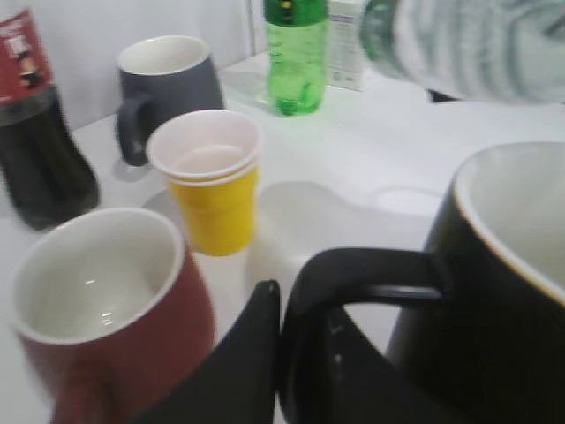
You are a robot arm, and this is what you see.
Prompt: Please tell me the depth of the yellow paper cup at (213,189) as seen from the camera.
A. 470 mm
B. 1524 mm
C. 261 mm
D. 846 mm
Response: C

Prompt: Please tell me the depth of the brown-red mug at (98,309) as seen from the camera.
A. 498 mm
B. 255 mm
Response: B

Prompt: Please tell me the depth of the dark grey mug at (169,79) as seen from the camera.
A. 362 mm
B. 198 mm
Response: A

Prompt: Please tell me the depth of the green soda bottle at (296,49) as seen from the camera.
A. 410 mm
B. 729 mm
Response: A

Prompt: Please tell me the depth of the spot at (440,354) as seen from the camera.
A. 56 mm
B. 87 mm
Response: B

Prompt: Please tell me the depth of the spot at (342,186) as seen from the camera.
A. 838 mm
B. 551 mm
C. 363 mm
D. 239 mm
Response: C

